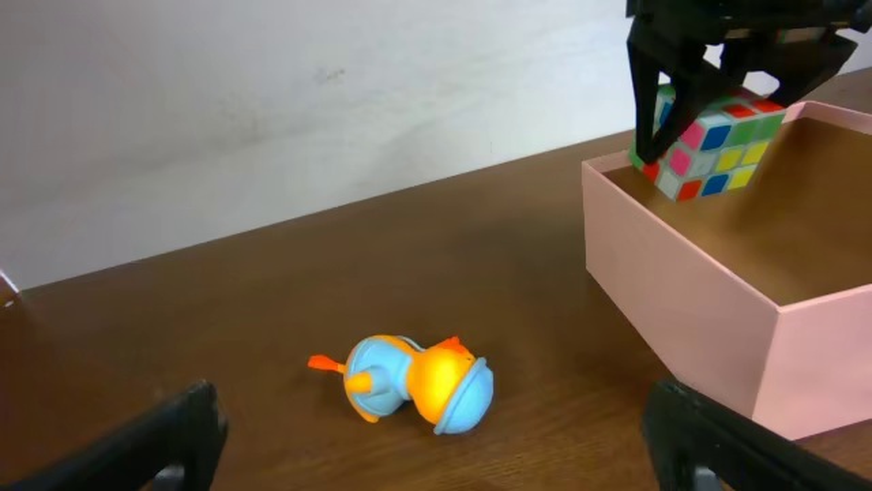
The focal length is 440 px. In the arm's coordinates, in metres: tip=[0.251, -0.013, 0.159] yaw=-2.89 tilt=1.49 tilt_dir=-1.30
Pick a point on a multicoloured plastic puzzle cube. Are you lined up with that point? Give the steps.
Multicoloured plastic puzzle cube: at (709, 137)
Going straight down, the gripper lands: below the image
Offset right in the image ≈ 0.157 m
Offset up in the image ≈ 0.195 m
Image right, in the arm's axes = (cos(yaw), sin(yaw)) = (cos(-2.89), sin(-2.89)) = (-0.969, -0.249)
Image up, in the arm's axes = (-sin(yaw), cos(yaw)) = (0.249, -0.969)
Move = offset right · image right + offset up · image up = 0.157 · (-0.969, -0.249) + 0.195 · (0.249, -0.969) = (-0.104, -0.228) m
Target = tip + move = (0.251, -0.013) + (-0.104, -0.228) = (0.147, -0.241) m
Distance to move = √((-0.104)² + (-0.228)²) = 0.251 m
Lined up (within 0.02 m)? 0.251 ≥ 0.02, so no
